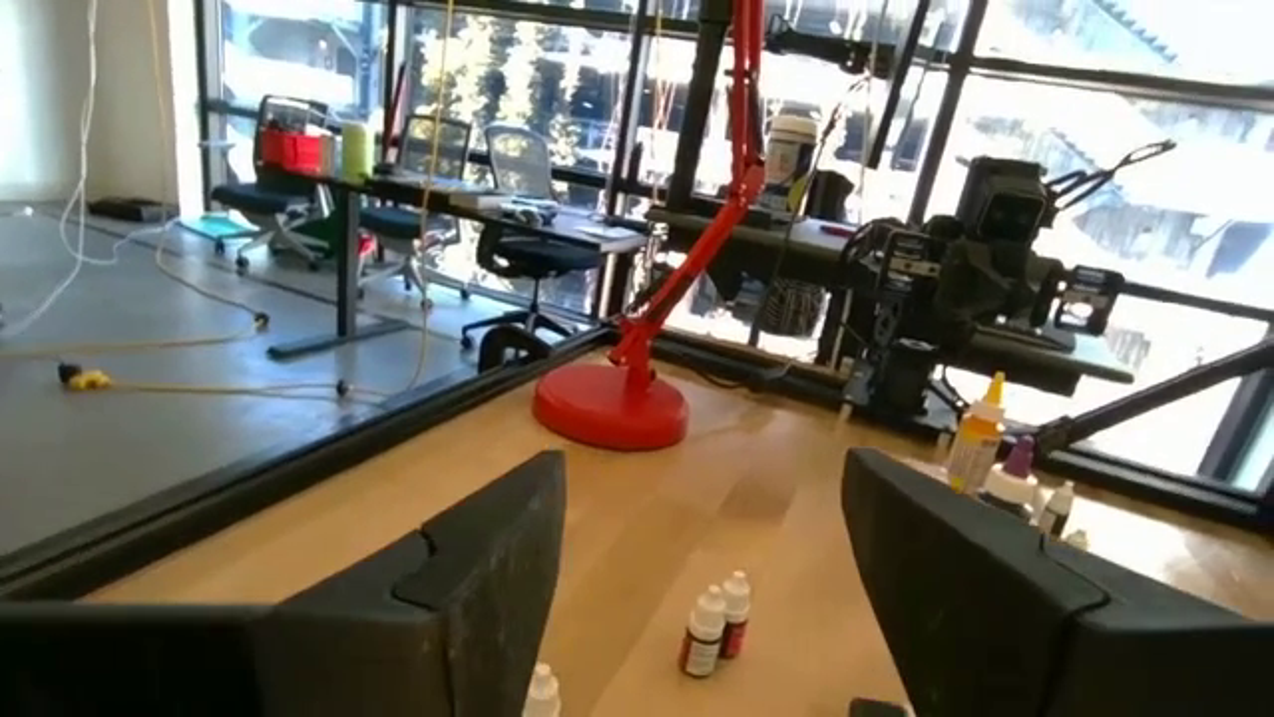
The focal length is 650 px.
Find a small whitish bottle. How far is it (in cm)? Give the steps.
Position in the image: (701, 644)
Edges: (693, 676), (716, 587)
Size in pixels = √((716 − 693)² + (676 − 587)²) = 92 px
True size ≈ 4.5 cm
Distance from the camera = focal length × true size / size in pixels = 650 × 4.5 / 92 = 31.8 cm
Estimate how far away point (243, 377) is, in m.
2.274
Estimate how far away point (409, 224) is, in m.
2.902
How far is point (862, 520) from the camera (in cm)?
9.7
